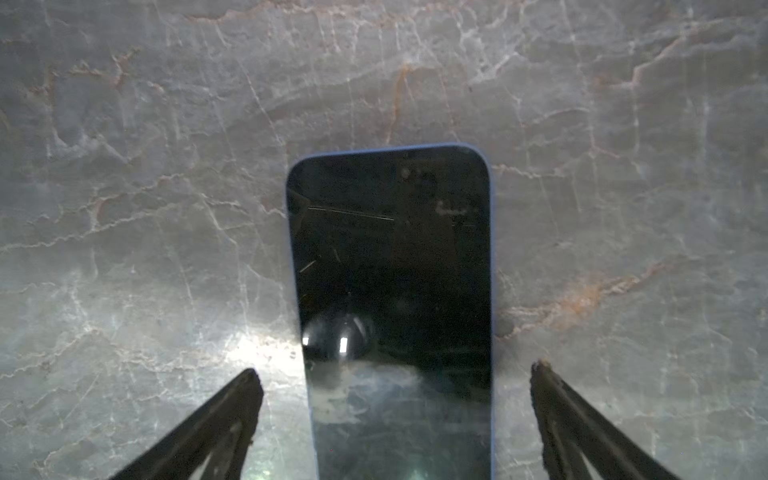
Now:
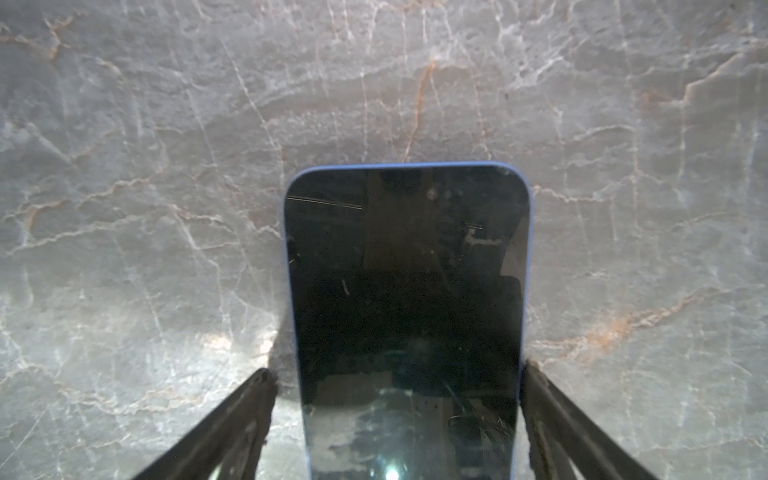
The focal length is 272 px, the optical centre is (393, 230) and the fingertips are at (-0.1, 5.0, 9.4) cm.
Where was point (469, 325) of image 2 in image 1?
[443, 286]
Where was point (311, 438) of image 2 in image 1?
[312, 391]
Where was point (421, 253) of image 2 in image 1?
[399, 223]
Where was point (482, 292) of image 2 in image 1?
[453, 257]
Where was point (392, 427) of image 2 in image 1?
[381, 382]
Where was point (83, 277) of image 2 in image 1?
[134, 255]
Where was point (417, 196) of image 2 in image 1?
[393, 175]
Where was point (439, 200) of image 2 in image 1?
[411, 177]
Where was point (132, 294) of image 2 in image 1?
[170, 268]
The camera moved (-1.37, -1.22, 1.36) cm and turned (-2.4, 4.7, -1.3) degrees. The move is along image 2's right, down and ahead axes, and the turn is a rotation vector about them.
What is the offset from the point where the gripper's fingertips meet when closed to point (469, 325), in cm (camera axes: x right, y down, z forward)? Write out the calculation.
Match in image 1: (443, 286)
Lens distortion: small
With the camera's turn undone = (443, 286) rotated by (2.4, -4.7, 1.3) degrees = (419, 274)
Shift in y = 274 - 325 = -51 px
Pixels from centre = 274 - 230 = 44 px
Depth = (focal length * move down - pixels from centre * move ahead) / shift = (272 * (-1.22) - 44 * 1.36) / (-51) = (-331.84 - 59.84) / (-51) = -391.68 / (-51) = 7.7 cm
Right of the camera: about 2.1 cm
Down from the camera: about 2.5 cm
Offset = (right, down, depth) - fingertips = (2.1, 2.5, 7.7) - (-0.1, 5.0, 9.4) = (2.2, -2.5, -1.7) cm
Between the fingers? no
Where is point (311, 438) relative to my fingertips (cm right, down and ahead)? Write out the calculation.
Match in image 1: (312, 391)
Lens distortion: small
With the camera's turn undone = (312, 391) rotated by (2.4, -4.7, 1.3) degrees = (286, 378)
Shift in y = 378 - 438 = -60 px
Pixels from centre = 378 - 230 = 148 px
Depth = (focal length * move down - pixels from centre * move ahead) / shift = (272 * (-1.22) - 148 * 1.36) / (-60) = (-331.84 - 201.28) / (-60) = -533.12 / (-60) = 8.9 cm
Right of the camera: about -2.7 cm
Down from the camera: about 6.4 cm
Offset = (right, down, depth) - fingertips = (-2.7, 6.4, 8.9) - (-0.1, 5.0, 9.4) = (-2.6, 1.4, -0.5) cm
Between the fingers? maybe
